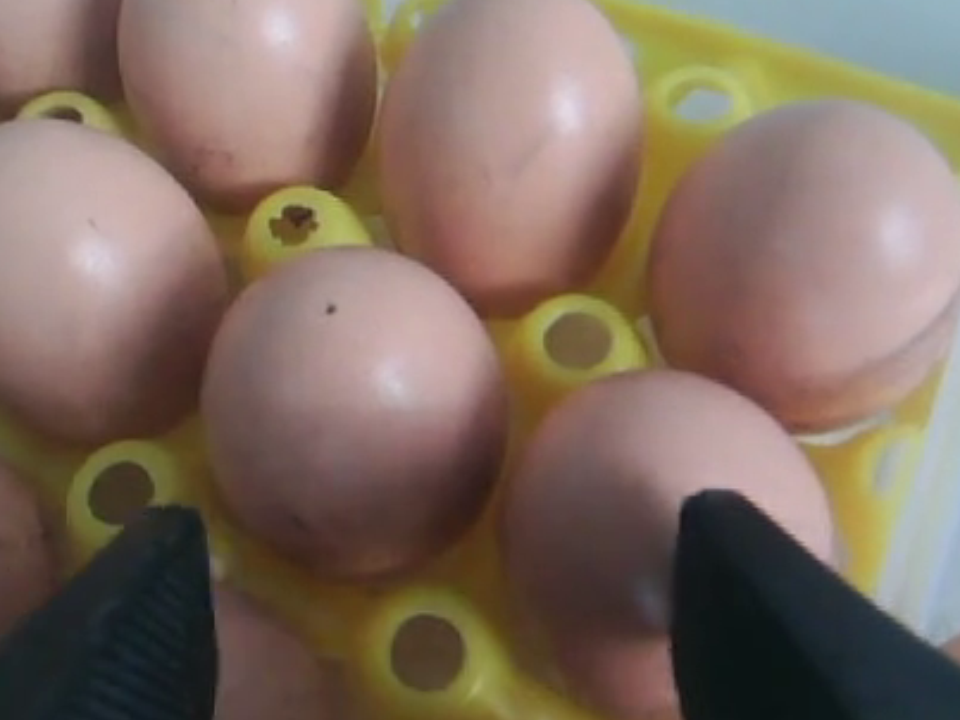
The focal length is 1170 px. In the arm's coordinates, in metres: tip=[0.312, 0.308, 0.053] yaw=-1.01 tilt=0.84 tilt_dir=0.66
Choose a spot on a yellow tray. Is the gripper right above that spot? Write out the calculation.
Yellow tray: at (722, 72)
Where the gripper would land: (457, 631)
Error right in the picture ~ 0.043 m
Error up in the picture ~ 0.087 m
Picture right, in the arm's axes = (cos(yaw), sin(yaw)) = (cos(-1.01), sin(-1.01)) = (0.532, -0.847)
Picture up, in the arm's axes = (-sin(yaw), cos(yaw)) = (0.847, 0.532)
Move = error right * picture right + error up * picture up = 0.043 * (0.532, -0.847) + 0.087 * (0.847, 0.532) = (0.097, 0.010) m
Target = tip + move = (0.312, 0.308) + (0.097, 0.010) = (0.409, 0.318) m
Distance to move = sqrt(0.097**2 + 0.010**2) = 0.098 m
Lined up (within 0.02 m)? 0.098 >= 0.02, so no
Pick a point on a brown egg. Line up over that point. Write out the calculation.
Brown egg: at (813, 244)
Where the gripper would land: (457, 631)
Error right in the picture ~ 0.047 m
Error up in the picture ~ 0.044 m
Picture right, in the arm's axes = (cos(yaw), sin(yaw)) = (cos(-1.01), sin(-1.01)) = (0.532, -0.847)
Picture up, in the arm's axes = (-sin(yaw), cos(yaw)) = (0.847, 0.532)
Move = error right * picture right + error up * picture up = 0.047 * (0.532, -0.847) + 0.044 * (0.847, 0.532) = (0.062, -0.016) m
Target = tip + move = (0.312, 0.308) + (0.062, -0.016) = (0.374, 0.292) m
Distance to move = sqrt(0.062**2 + (-0.016)**2) = 0.064 m
Lined up already (within 0.02 m)? 0.064 >= 0.02, so no
